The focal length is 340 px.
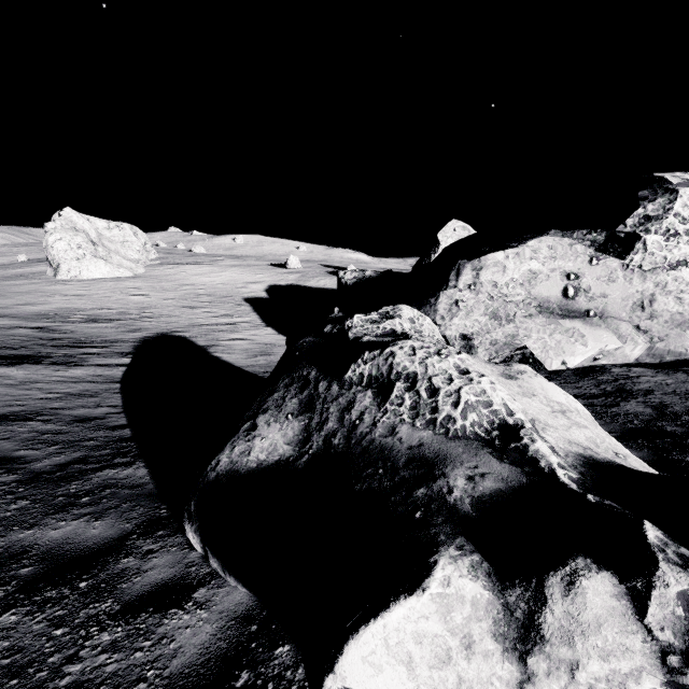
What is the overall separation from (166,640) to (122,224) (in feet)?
190

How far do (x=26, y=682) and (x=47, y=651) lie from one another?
0.23 m

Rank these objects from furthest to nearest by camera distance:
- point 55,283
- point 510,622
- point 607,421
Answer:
point 55,283
point 607,421
point 510,622

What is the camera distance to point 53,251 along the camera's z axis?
3569cm

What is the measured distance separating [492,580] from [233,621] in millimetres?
2445

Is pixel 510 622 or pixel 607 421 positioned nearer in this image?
pixel 510 622

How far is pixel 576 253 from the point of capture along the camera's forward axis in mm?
12875

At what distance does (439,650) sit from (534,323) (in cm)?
1333

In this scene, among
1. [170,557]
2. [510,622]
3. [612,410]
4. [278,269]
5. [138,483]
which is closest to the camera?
[510,622]

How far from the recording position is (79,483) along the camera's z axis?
17.4 feet

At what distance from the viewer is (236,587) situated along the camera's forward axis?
3.44 m

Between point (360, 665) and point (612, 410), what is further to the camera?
point (612, 410)

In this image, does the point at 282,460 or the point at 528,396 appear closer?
the point at 282,460

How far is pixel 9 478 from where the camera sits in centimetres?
540

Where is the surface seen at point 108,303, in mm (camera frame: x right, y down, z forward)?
(-18895, -3314, 27547)

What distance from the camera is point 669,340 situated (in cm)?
1162

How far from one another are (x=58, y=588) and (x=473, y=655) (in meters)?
3.85

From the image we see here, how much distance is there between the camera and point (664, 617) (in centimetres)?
155

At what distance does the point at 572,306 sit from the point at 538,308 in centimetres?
109

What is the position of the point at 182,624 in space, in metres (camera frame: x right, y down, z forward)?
(-1.42, 2.45, 3.01)

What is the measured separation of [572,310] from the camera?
1282 cm

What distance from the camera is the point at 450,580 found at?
190 cm

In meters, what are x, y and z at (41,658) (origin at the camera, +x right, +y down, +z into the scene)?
(-2.36, 2.44, 2.68)
